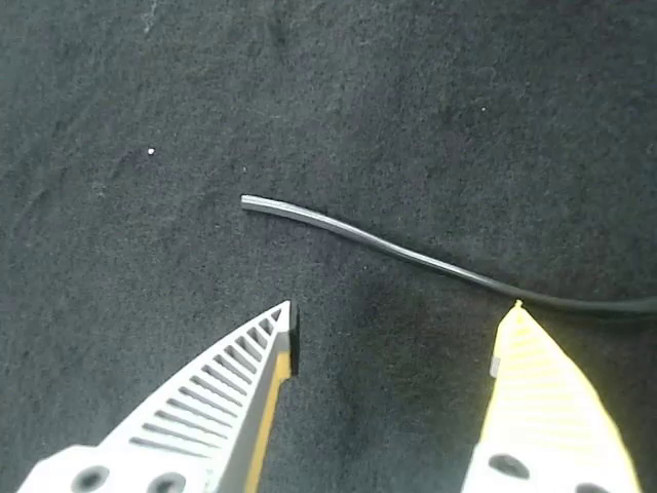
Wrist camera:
Question: What is the depth value of the point at 50,34, in centimetres? Format: JSON
Answer: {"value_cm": 18.8}

Question: How far away does the point at 365,224 sit from the point where this was shot, in centimetres? Format: JSON
Answer: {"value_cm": 15.0}

Question: When you look at this picture and think about how far things are from the camera, which would you say is nearer, the point at 180,179 or the point at 427,168? Format: JSON
Answer: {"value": "point at 427,168"}

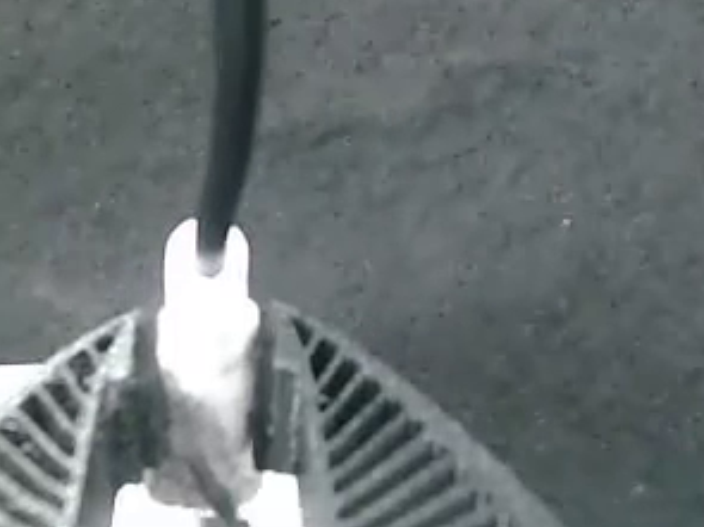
Question: What is the depth value of the point at 371,158, in centimetres? Format: JSON
Answer: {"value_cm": 16.8}

Question: How far away does the held plug located at 206,356 sit from the point where this was shot, in centimetres? Format: JSON
Answer: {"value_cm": 12.6}

Question: When you look at this picture and think about how far things are from the camera, which would you say is nearer, the point at 681,397 or the point at 325,373? Format: JSON
Answer: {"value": "point at 325,373"}

